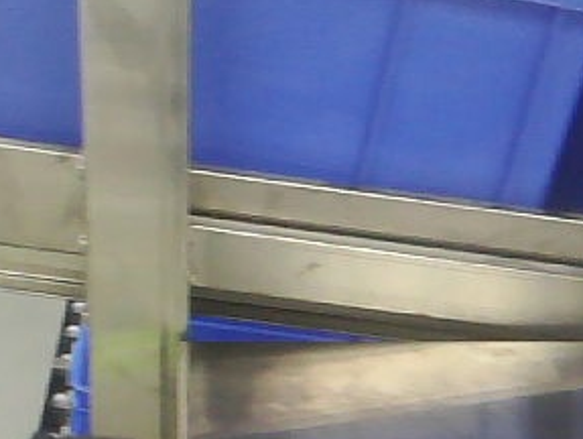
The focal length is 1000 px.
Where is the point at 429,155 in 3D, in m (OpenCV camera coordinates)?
(0.093, -0.044, 0.720)

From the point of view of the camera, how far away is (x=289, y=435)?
1.645 feet

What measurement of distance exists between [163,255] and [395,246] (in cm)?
15.7

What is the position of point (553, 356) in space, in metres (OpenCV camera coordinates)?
(0.156, 0.084, 0.639)

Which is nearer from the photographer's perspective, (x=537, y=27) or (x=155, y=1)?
(x=155, y=1)

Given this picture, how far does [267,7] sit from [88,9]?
5.78 inches

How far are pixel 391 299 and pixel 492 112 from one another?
15.3 centimetres

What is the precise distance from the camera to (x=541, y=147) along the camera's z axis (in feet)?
2.394

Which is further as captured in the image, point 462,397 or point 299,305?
point 299,305

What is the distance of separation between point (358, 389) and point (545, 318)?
0.177m

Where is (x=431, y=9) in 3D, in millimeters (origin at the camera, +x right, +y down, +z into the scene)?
(90, -138, 695)

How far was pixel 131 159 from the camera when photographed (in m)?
0.597

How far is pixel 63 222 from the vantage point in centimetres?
64.6

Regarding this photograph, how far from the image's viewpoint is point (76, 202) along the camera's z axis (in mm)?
643

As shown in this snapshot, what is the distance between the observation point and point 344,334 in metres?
0.666

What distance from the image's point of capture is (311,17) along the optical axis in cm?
68.4

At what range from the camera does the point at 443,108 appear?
28.10 inches

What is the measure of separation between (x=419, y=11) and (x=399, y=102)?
0.198 feet

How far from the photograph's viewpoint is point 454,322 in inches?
26.68

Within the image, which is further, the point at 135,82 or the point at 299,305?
the point at 299,305

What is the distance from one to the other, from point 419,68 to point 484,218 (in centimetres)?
11.0
